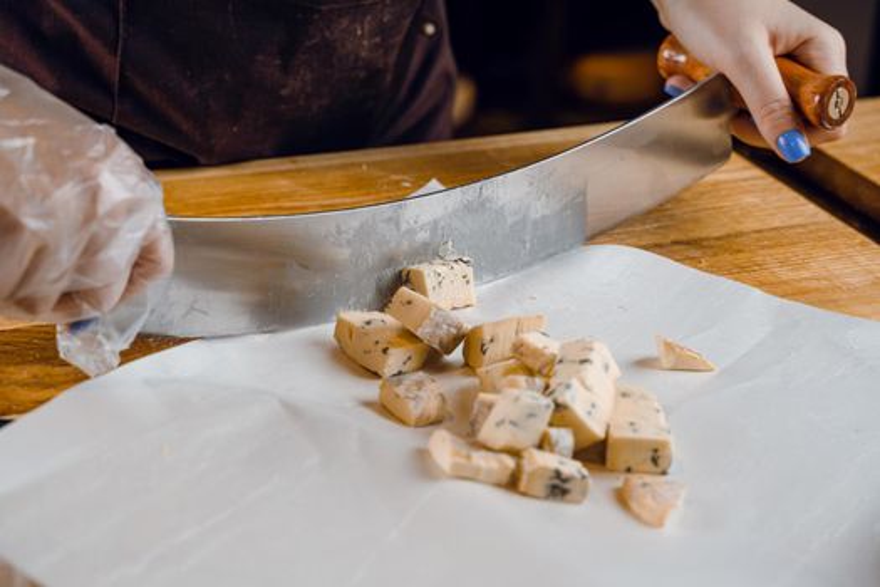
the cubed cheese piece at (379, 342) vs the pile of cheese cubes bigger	The pile of cheese cubes
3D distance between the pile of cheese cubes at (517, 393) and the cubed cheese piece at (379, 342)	0.09 m
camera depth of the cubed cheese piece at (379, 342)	0.91 m
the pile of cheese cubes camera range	0.85 m
